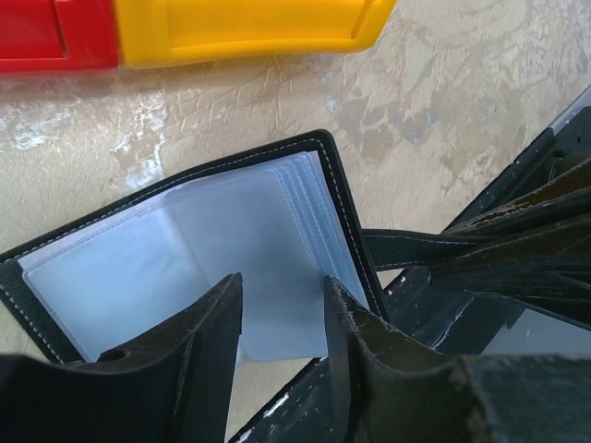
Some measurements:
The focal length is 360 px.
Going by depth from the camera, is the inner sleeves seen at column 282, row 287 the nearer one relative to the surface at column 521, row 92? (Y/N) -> Y.
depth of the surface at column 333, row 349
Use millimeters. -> 104
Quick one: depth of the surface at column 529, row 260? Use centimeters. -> 10.2
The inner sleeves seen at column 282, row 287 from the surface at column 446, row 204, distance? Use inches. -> 6.5
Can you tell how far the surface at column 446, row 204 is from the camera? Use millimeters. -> 267
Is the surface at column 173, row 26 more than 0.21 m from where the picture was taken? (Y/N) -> N.
